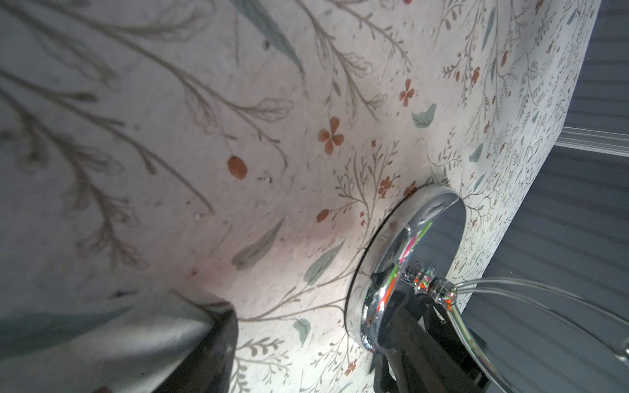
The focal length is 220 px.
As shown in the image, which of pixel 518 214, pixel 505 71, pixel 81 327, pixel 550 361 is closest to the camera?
pixel 81 327

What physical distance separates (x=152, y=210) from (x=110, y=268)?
0.02 metres

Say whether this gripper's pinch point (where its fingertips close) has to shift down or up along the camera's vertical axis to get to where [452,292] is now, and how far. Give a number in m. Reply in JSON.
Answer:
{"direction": "down", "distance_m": 0.034}

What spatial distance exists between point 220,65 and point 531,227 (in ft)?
2.95

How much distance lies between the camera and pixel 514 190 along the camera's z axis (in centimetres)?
46.5

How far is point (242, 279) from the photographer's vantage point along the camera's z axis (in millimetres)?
92

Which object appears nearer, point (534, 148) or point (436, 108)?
point (436, 108)

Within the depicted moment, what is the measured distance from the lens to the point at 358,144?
4.26 inches

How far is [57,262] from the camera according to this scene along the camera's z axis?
54mm

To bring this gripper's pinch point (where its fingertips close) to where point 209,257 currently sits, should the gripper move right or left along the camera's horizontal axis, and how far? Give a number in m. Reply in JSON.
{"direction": "left", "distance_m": 0.037}

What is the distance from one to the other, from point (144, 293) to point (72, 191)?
0.04 m

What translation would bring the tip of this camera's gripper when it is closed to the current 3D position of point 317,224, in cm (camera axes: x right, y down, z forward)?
(0.2, -3.8, 1.5)

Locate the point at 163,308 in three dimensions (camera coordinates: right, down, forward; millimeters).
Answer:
(-52, 36, 75)

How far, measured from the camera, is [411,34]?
0.342 ft

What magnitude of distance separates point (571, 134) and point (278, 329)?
95.8 centimetres

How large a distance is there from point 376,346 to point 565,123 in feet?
2.89

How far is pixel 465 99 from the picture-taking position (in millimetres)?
164

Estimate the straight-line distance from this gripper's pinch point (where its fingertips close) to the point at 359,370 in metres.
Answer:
0.19

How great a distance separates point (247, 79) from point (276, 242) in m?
0.06

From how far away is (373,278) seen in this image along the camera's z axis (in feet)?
0.47

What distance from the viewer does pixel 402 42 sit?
0.10 m

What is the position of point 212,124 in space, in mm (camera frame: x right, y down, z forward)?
(-30, -20, 65)

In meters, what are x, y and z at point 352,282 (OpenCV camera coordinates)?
(0.027, 0.056, 0.155)

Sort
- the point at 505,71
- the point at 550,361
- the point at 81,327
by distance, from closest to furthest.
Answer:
the point at 81,327 → the point at 505,71 → the point at 550,361

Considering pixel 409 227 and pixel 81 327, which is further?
pixel 409 227

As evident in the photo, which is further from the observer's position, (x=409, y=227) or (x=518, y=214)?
(x=518, y=214)

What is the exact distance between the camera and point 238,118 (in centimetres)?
6.9
